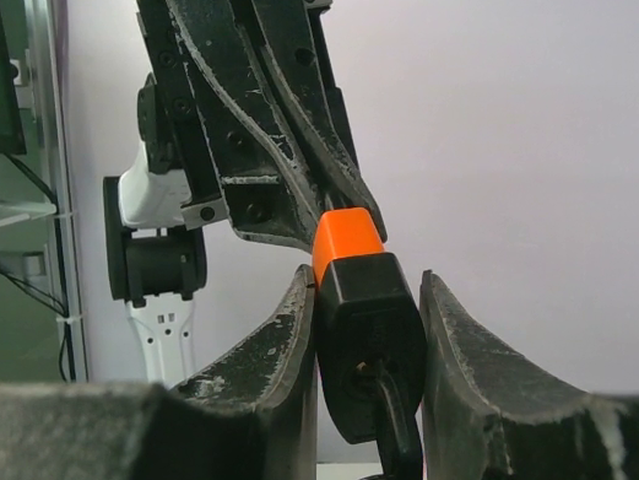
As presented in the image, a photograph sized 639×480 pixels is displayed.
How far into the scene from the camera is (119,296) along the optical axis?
53.7 centimetres

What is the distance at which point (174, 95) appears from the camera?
0.656ft

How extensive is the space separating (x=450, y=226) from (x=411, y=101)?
19.8cm

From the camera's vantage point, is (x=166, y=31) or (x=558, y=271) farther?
(x=558, y=271)

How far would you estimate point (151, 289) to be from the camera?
0.548 meters

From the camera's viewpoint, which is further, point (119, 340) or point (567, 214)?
point (119, 340)

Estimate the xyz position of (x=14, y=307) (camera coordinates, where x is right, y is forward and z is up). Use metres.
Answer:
(-0.685, 1.289, -0.151)

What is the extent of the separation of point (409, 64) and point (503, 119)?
0.162m

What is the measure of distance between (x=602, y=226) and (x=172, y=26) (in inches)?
30.32

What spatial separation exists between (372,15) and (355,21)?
2.6 centimetres

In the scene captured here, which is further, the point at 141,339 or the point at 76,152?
the point at 76,152

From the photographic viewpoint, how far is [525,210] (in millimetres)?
784

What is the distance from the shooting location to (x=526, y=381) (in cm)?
7.4

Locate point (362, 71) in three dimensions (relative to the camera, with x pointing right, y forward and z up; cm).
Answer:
(6.4, 75.8, 24.4)

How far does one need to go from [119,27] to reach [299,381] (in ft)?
2.568

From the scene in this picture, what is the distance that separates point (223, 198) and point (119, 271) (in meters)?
0.359

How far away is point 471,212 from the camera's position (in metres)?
0.792

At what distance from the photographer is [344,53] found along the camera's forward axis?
75.6 centimetres

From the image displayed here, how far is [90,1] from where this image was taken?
743 mm

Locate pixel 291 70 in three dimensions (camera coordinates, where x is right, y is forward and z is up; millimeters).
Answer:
(-9, 182, 58)

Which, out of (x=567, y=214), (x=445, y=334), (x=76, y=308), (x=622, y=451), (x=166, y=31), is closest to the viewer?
(x=622, y=451)

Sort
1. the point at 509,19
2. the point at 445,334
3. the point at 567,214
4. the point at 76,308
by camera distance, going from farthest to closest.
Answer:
the point at 76,308, the point at 567,214, the point at 509,19, the point at 445,334

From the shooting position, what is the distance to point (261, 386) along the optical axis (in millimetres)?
77
